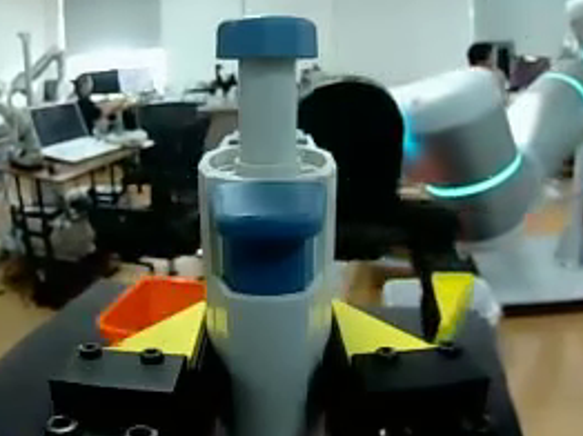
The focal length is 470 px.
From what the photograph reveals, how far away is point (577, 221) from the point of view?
6.931 ft

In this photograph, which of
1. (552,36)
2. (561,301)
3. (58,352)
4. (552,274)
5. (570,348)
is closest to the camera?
(58,352)

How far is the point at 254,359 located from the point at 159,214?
1.717 meters

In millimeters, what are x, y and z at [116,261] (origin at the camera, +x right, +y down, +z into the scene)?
(-1031, 286, 2694)

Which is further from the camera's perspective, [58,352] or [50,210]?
[50,210]

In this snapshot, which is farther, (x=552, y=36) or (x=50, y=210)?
(x=552, y=36)

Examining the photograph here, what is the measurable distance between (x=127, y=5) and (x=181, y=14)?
0.787 metres

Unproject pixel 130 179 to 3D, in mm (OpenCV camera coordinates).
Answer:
(-1133, -251, 3193)

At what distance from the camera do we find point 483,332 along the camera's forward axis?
0.670 metres

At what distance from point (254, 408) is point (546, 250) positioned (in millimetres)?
2714

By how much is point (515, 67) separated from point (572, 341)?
12.307 feet

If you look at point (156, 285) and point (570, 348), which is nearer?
point (156, 285)

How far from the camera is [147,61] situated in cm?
550.7

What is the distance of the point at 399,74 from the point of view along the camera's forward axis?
4.961 meters

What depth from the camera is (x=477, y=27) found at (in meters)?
4.728

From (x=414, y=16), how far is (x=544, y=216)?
277.7 centimetres

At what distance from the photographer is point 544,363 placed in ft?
5.453

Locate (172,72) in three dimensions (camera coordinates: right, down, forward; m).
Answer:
(-1.470, -1.772, 5.495)

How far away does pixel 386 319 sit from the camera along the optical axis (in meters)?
0.726

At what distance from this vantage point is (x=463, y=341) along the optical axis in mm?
654

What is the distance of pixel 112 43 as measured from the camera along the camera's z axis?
18.106ft

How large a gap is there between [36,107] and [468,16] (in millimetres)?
4504

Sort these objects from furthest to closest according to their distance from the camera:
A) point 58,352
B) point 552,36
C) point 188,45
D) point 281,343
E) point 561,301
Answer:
1. point 188,45
2. point 552,36
3. point 561,301
4. point 58,352
5. point 281,343
